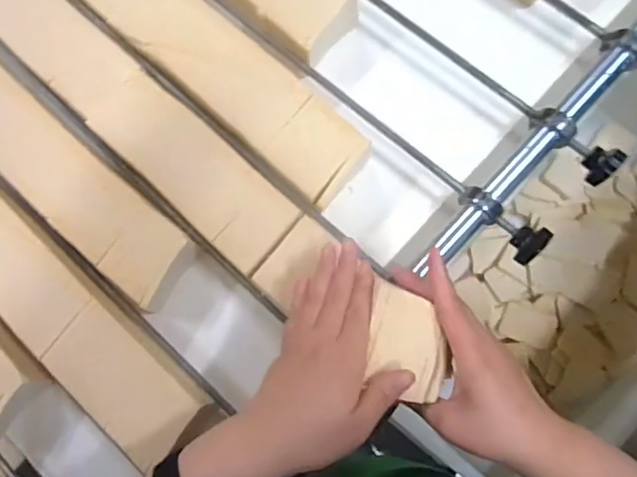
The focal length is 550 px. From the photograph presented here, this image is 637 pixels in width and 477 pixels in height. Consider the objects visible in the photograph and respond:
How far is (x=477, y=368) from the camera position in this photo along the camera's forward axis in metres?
0.407

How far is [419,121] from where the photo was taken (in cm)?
56.6

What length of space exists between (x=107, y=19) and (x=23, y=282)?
10.54 inches

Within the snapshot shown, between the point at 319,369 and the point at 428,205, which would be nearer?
the point at 319,369

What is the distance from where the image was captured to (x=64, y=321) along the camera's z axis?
465 mm

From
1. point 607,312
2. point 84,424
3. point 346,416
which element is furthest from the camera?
point 607,312

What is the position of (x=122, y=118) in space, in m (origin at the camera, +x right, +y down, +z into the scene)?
(-0.187, -0.114, 0.502)

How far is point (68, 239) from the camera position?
0.480 metres

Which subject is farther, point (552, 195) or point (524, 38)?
point (552, 195)

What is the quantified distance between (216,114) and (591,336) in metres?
0.712

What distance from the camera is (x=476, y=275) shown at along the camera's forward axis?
97.5cm

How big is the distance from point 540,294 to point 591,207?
0.174 metres

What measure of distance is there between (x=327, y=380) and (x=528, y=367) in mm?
629

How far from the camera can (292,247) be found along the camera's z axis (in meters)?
0.486

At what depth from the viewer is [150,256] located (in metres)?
0.482

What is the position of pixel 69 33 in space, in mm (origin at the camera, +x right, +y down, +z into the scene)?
(-246, -202, 516)

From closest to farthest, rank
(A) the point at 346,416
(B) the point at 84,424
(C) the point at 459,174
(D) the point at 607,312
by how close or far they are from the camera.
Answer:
(A) the point at 346,416, (B) the point at 84,424, (C) the point at 459,174, (D) the point at 607,312

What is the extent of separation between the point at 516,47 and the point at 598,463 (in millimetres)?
392

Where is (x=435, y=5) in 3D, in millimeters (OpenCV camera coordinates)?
(115, -236, 588)

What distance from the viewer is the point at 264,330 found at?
0.535m

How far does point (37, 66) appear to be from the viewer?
51.1cm

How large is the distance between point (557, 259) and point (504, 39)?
1.604ft

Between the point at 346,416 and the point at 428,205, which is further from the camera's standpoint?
the point at 428,205
